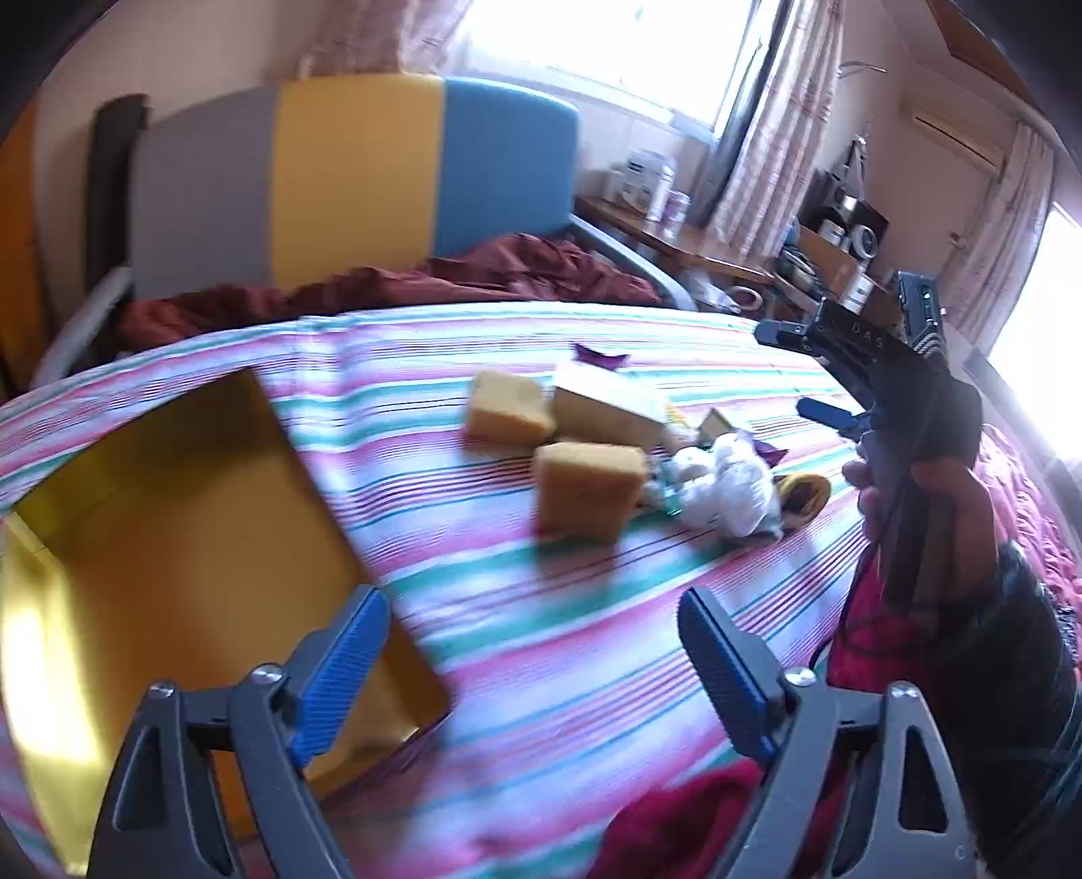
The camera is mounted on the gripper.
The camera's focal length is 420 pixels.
Is the yellow sponge located at [587, 483] nearer the camera than the striped bedspread located at [580, 703], or is it the reverse?
the striped bedspread
How far apart, point to point, are the striped bedspread located at [580, 703] and the gold box located at [186, 548], in cm? A rough figure will do. Say it as you would aloud.
twenty-six centimetres
How wide does the yellow sponge located at [587, 483] measure, in cm? A rough figure will do. Say it as you would aloud.
six centimetres
